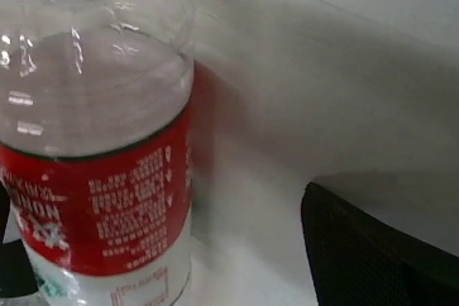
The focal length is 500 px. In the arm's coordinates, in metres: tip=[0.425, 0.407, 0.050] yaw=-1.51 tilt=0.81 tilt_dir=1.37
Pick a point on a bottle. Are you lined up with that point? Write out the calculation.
Bottle: pixel (92, 189)
Spot straight below the gripper: (153, 187)
Offset right in the image ≈ -0.001 m
Offset up in the image ≈ 0.013 m
Image right, in the arm's axes = (cos(yaw), sin(yaw)) = (cos(-1.51), sin(-1.51)) = (0.061, -0.998)
Image up, in the arm's axes = (-sin(yaw), cos(yaw)) = (0.998, 0.061)
Move = offset right × image right + offset up × image up = -0.001 × (0.061, -0.998) + 0.013 × (0.998, 0.061) = (0.013, 0.002) m
Target = tip + move = (0.425, 0.407) + (0.013, 0.002) = (0.438, 0.409) m
Distance to move = √(0.013² + 0.002²) = 0.013 m
Lined up (within 0.02 m)? 0.013 < 0.02, so yes
